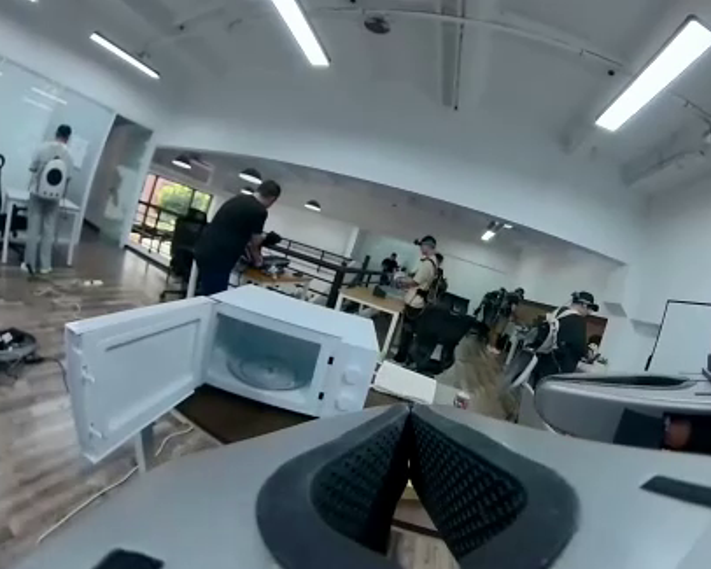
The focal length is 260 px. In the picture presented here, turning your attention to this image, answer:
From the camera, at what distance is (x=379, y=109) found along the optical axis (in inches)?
119.22

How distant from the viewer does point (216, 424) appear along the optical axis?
0.559 meters

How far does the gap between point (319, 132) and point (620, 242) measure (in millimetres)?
4141

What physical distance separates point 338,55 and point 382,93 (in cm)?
75.1

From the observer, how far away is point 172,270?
322.7cm

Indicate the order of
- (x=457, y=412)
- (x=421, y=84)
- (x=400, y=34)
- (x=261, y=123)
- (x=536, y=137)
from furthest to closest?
(x=261, y=123), (x=421, y=84), (x=536, y=137), (x=400, y=34), (x=457, y=412)

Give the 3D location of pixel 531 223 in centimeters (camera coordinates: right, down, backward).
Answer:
(199.4, -70.9, -254.7)

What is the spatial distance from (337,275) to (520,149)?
2773 millimetres

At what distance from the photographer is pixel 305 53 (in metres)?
1.921

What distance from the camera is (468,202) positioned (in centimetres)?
276.4

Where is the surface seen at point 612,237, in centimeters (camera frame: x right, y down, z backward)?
(302.2, -56.0, -221.8)

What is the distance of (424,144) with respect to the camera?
9.475 feet

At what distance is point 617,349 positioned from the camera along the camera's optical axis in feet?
7.025

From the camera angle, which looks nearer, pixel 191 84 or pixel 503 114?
pixel 503 114

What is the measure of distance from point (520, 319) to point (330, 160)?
4390mm

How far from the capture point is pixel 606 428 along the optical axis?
3.07 inches

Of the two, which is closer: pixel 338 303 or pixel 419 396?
pixel 419 396

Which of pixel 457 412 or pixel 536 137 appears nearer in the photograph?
pixel 457 412

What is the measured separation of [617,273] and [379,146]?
3.433m

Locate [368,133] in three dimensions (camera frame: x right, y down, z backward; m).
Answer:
(0.116, -1.917, -3.086)

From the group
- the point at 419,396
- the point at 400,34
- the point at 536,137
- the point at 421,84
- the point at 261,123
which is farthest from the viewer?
the point at 261,123

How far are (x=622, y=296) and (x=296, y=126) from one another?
4762 mm

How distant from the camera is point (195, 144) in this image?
395.1 centimetres
